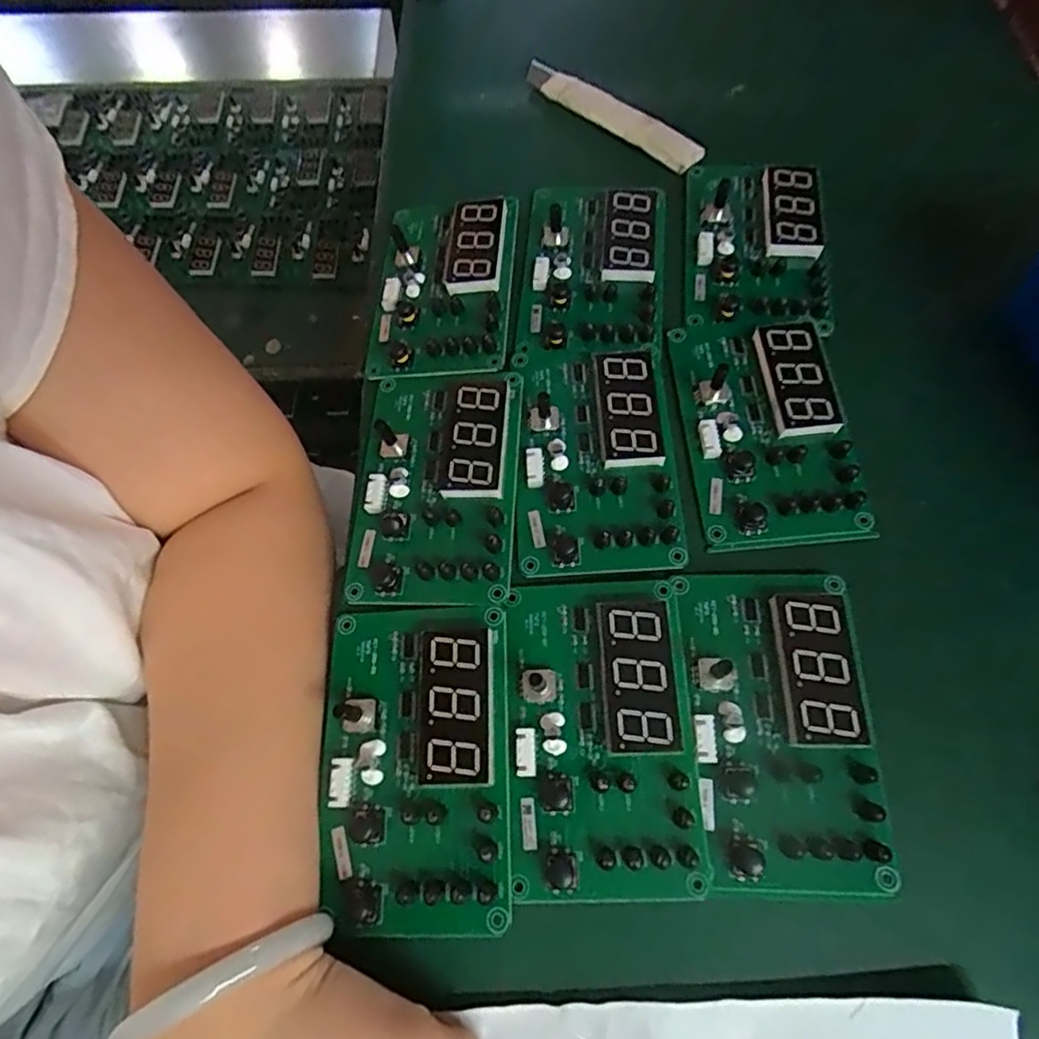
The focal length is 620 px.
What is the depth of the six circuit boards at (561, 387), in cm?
31.1
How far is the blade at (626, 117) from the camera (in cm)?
38.9
